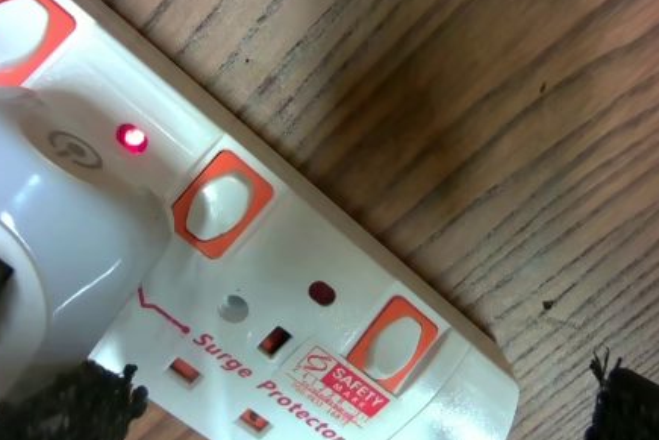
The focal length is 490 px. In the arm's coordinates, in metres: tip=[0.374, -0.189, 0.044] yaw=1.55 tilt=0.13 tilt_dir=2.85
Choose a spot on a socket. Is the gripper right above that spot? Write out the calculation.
Socket: pixel (285, 251)
Where the gripper would land: (360, 323)
Error right in the picture ≈ -0.017 m
Error up in the picture ≈ 0.019 m
Picture right, in the arm's axes = (cos(yaw), sin(yaw)) = (cos(1.55), sin(1.55)) = (0.021, 1.000)
Picture up, in the arm's axes = (-sin(yaw), cos(yaw)) = (-1.000, 0.021)
Move = error right · picture right + error up · picture up = -0.017 · (0.021, 1.000) + 0.019 · (-1.000, 0.021) = (-0.019, -0.017) m
Goal = tip + move = (0.374, -0.189) + (-0.019, -0.017) = (0.355, -0.206) m
Length of the move = √((-0.019)² + (-0.017)²) = 0.025 m
Lined up (within 0.02 m)? 0.025 ≥ 0.02, so no
